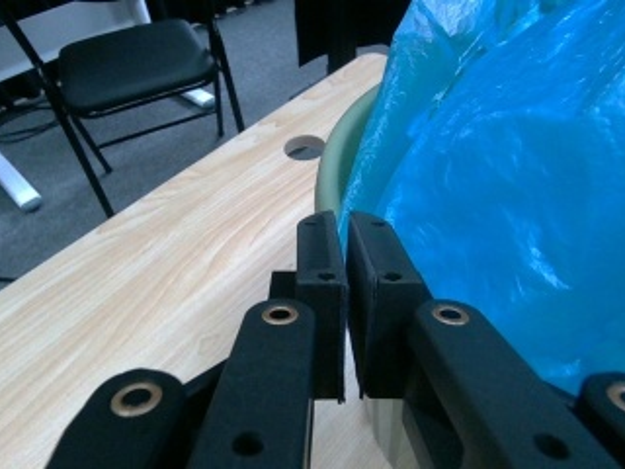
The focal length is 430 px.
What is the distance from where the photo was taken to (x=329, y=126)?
53.0 cm

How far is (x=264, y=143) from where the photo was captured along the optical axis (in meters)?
0.511

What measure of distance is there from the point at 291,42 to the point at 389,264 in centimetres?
218.1

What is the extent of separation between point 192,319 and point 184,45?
0.964 m

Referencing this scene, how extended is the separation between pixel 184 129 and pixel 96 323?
1.366 metres

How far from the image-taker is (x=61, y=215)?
1.327 meters

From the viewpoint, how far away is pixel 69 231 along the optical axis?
4.199 ft

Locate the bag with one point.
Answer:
(549,196)

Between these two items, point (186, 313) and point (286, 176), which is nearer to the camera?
point (186, 313)

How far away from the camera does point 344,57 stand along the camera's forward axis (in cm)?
152.3

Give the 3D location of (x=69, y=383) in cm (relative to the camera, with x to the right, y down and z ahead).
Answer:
(-18.7, 11.5, 31.8)

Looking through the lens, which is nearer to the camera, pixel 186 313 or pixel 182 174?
pixel 186 313

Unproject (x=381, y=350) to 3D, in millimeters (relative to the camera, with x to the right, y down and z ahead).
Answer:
(13, 22, 80)

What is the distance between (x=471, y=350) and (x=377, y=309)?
0.019m

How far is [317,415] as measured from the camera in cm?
29.5

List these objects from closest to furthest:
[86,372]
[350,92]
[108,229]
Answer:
[86,372] → [108,229] → [350,92]

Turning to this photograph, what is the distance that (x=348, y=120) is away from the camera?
0.186 metres

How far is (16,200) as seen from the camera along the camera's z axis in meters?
1.342
